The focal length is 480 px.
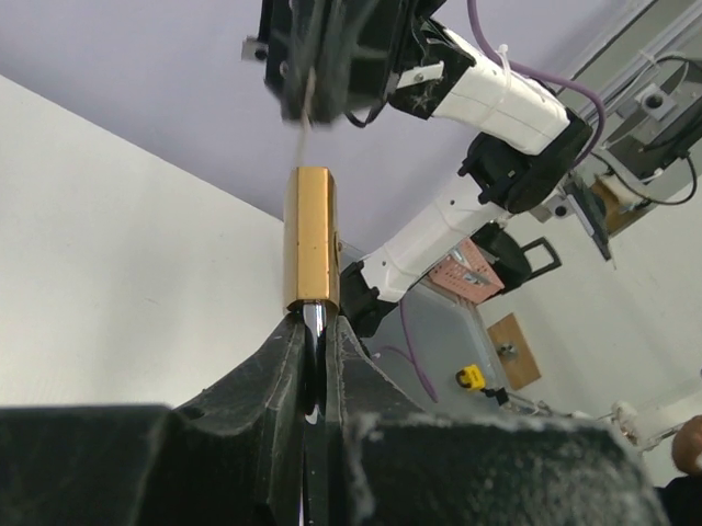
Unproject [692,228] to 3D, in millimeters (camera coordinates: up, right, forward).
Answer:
(165, 1631, 2304)

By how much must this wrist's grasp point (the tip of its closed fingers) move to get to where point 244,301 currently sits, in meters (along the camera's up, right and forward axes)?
(-0.038, -0.146, 0.536)

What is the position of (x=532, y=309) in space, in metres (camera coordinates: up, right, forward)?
(-0.273, 1.058, 2.803)

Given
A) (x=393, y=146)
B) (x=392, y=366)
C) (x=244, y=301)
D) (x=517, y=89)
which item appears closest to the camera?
(x=517, y=89)

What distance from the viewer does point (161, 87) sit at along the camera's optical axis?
0.742 m

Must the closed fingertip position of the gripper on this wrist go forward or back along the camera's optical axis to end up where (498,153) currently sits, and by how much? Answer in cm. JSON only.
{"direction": "forward", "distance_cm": 38.5}

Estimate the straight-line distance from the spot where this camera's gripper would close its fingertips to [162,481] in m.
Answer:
0.117

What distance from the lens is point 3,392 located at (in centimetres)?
40.4

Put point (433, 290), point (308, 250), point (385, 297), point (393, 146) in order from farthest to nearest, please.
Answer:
point (433, 290)
point (393, 146)
point (385, 297)
point (308, 250)

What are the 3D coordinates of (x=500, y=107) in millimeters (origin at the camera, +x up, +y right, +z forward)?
(138, 133, 429)

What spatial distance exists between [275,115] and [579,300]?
2303mm

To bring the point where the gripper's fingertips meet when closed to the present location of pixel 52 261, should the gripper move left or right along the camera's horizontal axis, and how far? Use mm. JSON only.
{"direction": "left", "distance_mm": 326}

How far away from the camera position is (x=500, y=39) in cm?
81.1

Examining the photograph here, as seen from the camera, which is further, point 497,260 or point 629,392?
point 629,392

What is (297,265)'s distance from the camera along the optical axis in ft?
0.426

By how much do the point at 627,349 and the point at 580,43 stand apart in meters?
1.919

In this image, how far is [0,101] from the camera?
62.3 cm

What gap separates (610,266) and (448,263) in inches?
70.62

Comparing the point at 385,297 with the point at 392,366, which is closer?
the point at 385,297

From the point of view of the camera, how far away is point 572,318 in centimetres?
259.2

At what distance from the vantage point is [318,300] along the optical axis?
0.428ft

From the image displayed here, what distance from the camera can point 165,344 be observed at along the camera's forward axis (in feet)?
1.793

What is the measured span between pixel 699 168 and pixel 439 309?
6.757ft

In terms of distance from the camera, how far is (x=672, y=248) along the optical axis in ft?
7.672

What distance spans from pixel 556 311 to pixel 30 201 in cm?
263.9

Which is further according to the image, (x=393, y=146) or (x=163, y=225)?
(x=393, y=146)

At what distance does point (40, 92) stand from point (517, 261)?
173.3 centimetres
